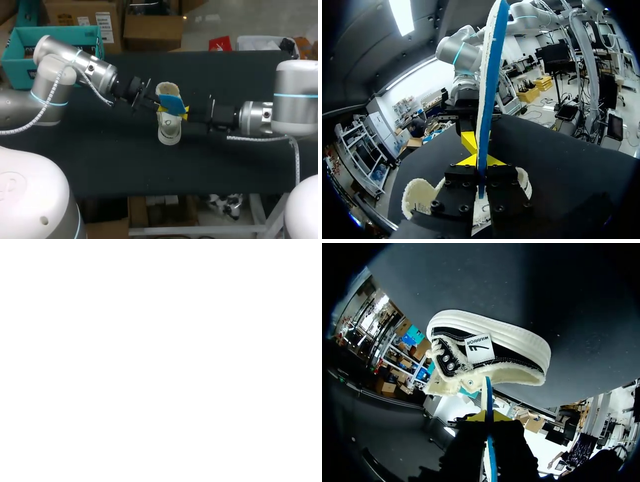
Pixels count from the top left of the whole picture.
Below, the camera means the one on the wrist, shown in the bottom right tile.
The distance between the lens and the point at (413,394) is 2.922 m.
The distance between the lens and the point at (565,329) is 0.085 m.
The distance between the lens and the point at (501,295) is 0.092 m.
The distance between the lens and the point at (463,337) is 0.136 m.
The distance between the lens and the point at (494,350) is 0.123 m.
